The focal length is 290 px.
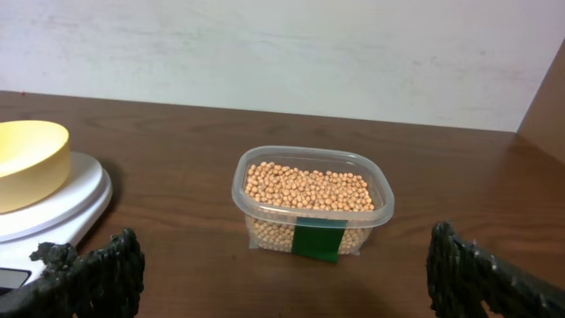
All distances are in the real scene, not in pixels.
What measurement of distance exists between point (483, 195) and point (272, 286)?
364 millimetres

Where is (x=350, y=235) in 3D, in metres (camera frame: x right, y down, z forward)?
(0.066, 0.073, 0.270)

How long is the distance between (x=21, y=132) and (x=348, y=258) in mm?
385

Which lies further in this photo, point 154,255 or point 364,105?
point 364,105

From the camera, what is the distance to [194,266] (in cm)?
28.0

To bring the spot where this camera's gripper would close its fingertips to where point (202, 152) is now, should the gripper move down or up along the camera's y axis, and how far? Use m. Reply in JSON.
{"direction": "up", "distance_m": 0.043}

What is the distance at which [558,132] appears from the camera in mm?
563

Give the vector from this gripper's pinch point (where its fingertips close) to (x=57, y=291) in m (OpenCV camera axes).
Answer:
(-0.051, -0.004, -0.030)

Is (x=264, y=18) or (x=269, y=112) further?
(x=269, y=112)

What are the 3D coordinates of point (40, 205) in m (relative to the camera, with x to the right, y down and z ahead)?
(-0.226, 0.045, 0.268)

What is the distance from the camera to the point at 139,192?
36.9cm

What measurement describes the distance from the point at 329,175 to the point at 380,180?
0.060 m

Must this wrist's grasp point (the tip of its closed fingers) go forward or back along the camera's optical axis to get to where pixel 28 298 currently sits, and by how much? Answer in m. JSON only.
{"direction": "back", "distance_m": 0.034}

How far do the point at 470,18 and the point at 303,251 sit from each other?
1.758 feet

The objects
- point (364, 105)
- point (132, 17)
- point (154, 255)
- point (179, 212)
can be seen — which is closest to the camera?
point (154, 255)

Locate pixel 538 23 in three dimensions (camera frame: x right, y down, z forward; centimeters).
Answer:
(48.4, -25.1, 53.3)

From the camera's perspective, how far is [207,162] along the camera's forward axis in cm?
43.3

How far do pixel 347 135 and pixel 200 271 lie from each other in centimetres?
38.3

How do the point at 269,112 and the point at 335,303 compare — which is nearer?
the point at 335,303

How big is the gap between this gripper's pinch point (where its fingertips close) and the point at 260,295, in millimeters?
189

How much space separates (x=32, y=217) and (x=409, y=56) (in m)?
0.619

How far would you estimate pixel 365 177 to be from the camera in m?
0.331

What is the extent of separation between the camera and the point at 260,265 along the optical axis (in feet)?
0.940

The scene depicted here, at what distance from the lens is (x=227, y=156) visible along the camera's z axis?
453 millimetres

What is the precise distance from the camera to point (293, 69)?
0.565 meters

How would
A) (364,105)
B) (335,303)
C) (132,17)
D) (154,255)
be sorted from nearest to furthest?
(335,303), (154,255), (132,17), (364,105)

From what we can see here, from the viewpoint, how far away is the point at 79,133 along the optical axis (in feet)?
1.596
